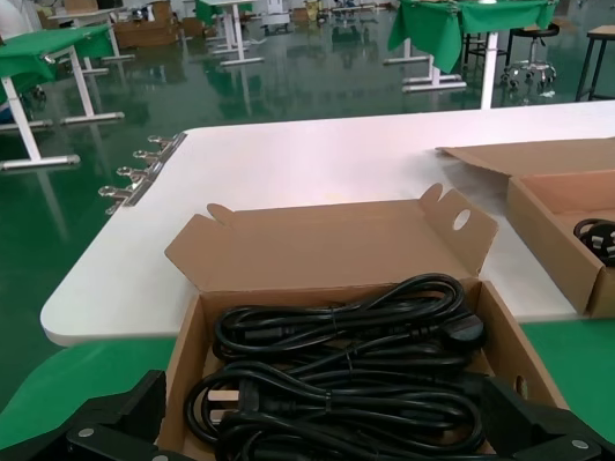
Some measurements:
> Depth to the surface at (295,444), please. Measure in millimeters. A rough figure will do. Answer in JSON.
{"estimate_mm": 279}
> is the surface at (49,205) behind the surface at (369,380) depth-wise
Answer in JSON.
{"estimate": true}
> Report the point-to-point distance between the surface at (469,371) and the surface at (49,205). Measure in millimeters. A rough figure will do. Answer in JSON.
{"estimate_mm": 2687}
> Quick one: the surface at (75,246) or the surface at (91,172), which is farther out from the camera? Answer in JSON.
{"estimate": "surface at (91,172)"}
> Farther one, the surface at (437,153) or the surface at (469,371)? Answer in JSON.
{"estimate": "surface at (437,153)"}
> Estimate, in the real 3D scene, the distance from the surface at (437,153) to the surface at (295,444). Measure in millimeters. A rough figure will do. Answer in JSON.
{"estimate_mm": 567}
